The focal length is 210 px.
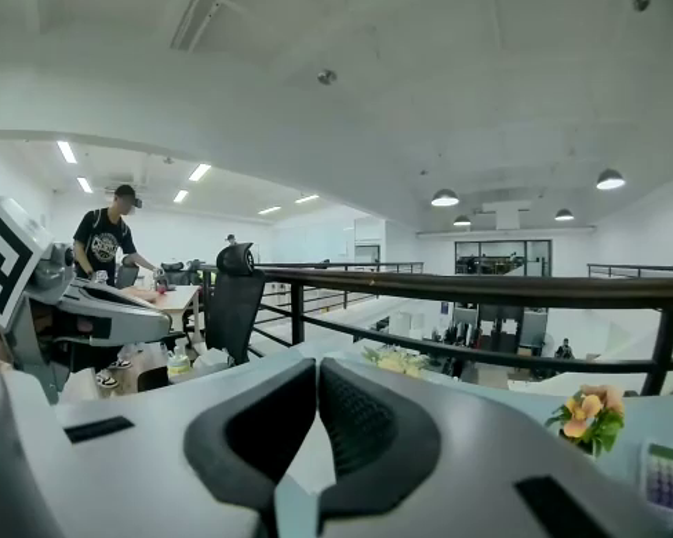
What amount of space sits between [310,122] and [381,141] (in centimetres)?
139.4

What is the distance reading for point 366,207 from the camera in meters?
4.312

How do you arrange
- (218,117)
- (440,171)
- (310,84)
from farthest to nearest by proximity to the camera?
(440,171), (310,84), (218,117)

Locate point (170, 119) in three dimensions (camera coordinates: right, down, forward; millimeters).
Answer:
(-1657, -1497, 1423)

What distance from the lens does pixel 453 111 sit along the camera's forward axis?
97.40 inches

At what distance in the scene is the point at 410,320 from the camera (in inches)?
248.82

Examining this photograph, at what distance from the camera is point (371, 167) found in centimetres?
393.2

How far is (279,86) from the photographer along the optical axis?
198.2 centimetres

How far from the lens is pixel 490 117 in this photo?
8.033 ft

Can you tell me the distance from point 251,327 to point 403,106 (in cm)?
341.1

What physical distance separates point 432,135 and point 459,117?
1.917 feet

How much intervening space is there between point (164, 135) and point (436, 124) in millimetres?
3803

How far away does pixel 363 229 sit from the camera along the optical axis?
5.593m

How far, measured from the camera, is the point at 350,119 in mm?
2809

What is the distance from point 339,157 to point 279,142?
3.987 feet

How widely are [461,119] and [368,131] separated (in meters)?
1.552

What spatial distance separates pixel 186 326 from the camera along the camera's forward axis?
86.37 inches

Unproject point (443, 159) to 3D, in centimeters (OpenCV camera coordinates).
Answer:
(222.9, -222.8, 372.6)

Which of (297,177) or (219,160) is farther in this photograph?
(297,177)

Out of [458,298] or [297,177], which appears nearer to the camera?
[458,298]

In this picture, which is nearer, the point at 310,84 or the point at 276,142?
the point at 310,84

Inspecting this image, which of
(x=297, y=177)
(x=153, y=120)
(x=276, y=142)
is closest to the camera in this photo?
(x=153, y=120)

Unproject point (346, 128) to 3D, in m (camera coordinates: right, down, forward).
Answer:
(0.199, -2.363, 3.094)
